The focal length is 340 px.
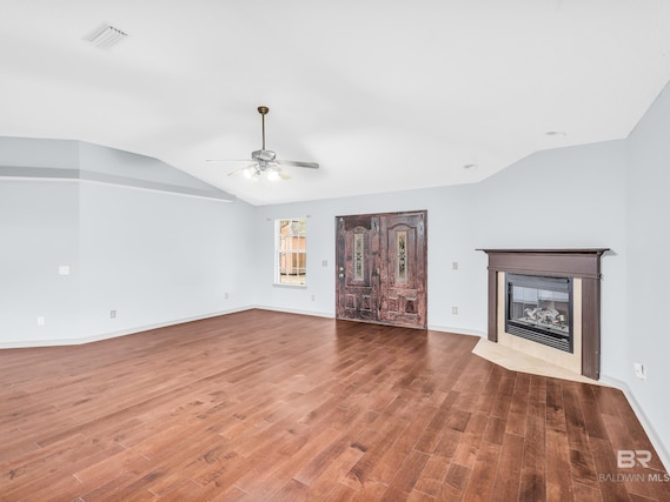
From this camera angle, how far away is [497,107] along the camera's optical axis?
3.23 meters

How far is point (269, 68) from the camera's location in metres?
2.98

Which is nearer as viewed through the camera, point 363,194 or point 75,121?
point 75,121

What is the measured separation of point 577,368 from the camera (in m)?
3.91

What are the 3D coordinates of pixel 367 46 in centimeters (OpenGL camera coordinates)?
(23, 148, -247)

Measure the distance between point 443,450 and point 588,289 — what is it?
8.79ft

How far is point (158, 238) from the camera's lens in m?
5.87

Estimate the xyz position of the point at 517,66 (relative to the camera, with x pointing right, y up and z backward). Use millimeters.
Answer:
(1322, 1346, -2537)

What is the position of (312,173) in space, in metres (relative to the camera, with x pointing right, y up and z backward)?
(-0.39, 1.29, -5.64)

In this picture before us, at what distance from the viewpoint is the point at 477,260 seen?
537cm

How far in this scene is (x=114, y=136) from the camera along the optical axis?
457 cm

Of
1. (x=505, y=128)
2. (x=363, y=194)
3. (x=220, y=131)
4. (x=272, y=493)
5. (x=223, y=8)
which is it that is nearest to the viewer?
(x=272, y=493)

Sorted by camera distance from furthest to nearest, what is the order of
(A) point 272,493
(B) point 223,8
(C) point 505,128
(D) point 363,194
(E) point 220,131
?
1. (D) point 363,194
2. (E) point 220,131
3. (C) point 505,128
4. (B) point 223,8
5. (A) point 272,493

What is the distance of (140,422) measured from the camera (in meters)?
2.65

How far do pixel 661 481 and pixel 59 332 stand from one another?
648 cm

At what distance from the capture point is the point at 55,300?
15.4 ft

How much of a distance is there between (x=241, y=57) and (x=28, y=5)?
142 centimetres

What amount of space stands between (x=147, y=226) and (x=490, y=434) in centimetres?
569

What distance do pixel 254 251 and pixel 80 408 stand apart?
5.28 m

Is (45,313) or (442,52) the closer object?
(442,52)

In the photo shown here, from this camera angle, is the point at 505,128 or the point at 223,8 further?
the point at 505,128

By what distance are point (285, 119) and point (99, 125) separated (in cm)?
242

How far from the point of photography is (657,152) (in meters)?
2.71
